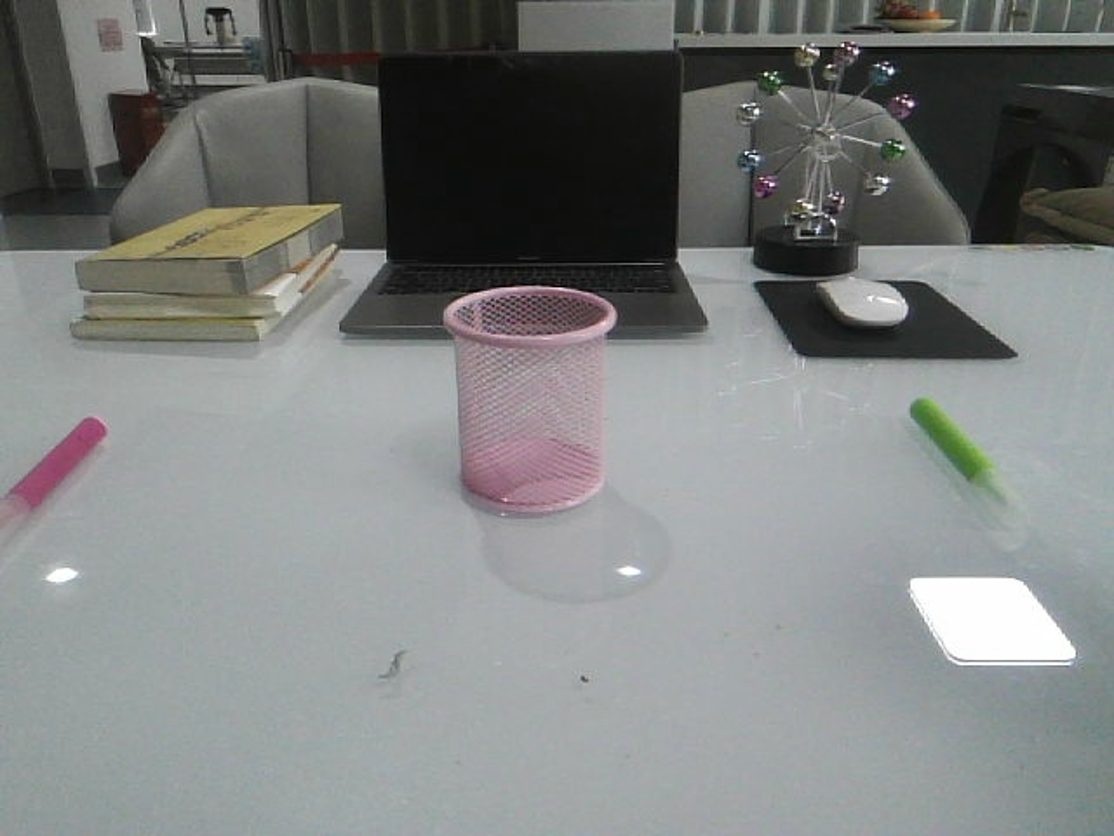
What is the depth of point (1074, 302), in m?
0.787
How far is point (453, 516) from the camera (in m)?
0.455
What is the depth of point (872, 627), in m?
0.369
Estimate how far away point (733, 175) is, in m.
1.131
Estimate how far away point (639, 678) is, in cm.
34.2
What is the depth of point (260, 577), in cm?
40.4
